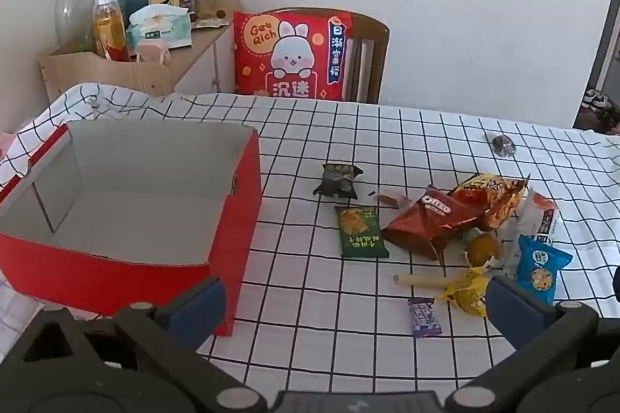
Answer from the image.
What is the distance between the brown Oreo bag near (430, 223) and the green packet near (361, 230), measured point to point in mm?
82 millimeters.
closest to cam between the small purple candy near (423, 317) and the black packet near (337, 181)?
The small purple candy.
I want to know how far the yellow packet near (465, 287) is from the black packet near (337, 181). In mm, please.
214 millimeters.
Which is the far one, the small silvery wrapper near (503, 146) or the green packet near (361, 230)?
The small silvery wrapper.
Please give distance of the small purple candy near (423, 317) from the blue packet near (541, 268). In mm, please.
141 millimeters.
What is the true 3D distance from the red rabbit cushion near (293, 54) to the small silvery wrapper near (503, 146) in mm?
733 millimeters.
